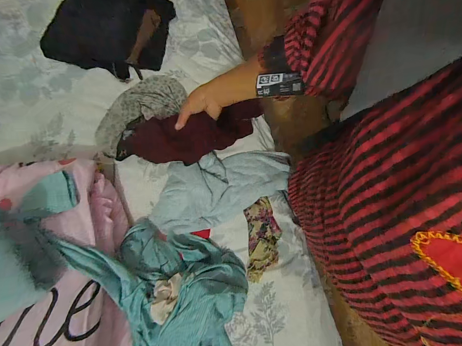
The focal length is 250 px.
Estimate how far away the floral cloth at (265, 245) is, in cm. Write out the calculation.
Edge pixels: (259, 199), (262, 275)
Physical size ≈ 21.7 cm
Size in the image = sqrt((262 - 259)^2 + (275 - 199)^2) = 76 px
Distance from the camera = focal length * physical size / size in the image = 250 * 21.7 / 76 = 71.4 cm
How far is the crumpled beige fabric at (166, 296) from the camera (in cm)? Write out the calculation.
Edge pixels: (174, 274), (161, 325)
Physical size ≈ 12.8 cm
Size in the image = sqrt((174 - 161)^2 + (325 - 274)^2) = 53 px
Distance from the camera = focal length * physical size / size in the image = 250 * 12.8 / 53 = 60.4 cm
